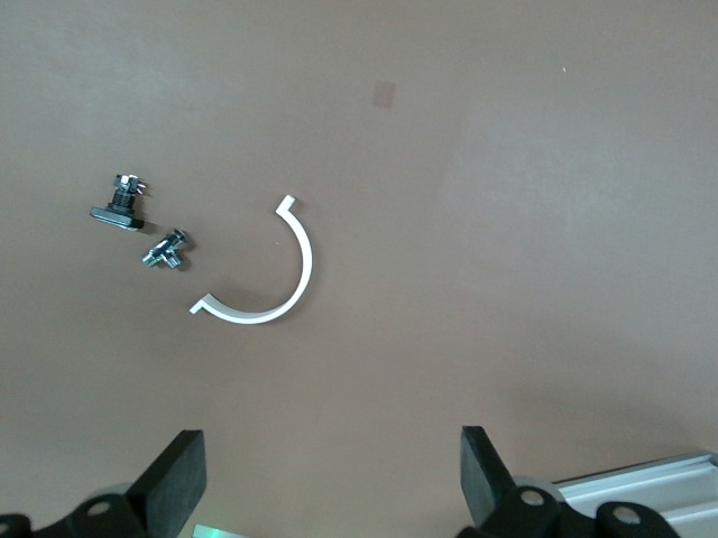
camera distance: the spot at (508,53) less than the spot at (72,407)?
yes
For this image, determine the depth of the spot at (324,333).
Roughly 57.5 cm from the viewpoint.
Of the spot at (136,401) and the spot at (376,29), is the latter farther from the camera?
no
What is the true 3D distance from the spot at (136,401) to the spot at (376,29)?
The distance is about 57.7 cm.
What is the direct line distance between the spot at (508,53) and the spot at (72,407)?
Straight line: 73.7 cm.
